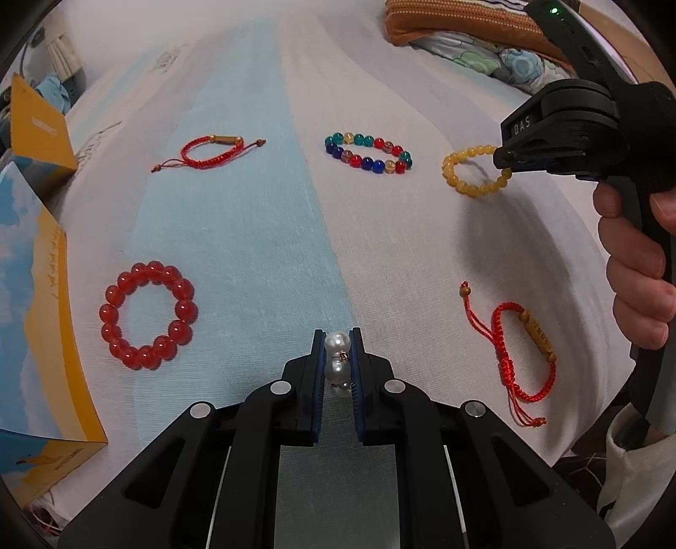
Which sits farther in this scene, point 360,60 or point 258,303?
point 360,60

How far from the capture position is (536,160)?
128 millimetres

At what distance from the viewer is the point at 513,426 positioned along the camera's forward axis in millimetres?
107

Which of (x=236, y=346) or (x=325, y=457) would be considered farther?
(x=236, y=346)

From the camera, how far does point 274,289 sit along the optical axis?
0.142 meters

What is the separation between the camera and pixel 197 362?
0.122 metres

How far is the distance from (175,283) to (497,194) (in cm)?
26.2

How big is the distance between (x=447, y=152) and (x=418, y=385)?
21.2 centimetres

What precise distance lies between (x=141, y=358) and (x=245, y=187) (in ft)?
0.454

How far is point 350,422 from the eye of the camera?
11.2cm

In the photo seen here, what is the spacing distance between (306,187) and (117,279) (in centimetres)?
15.2

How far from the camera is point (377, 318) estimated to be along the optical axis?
13.7 cm

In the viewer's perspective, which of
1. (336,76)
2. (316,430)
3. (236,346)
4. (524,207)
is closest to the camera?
(316,430)

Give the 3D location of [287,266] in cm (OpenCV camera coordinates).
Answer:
(-2.8, -0.6, 14.9)

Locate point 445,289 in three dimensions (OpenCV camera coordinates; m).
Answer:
(0.066, 0.007, 0.147)

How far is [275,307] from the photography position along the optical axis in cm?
13.8

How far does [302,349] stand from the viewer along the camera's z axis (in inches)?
5.06
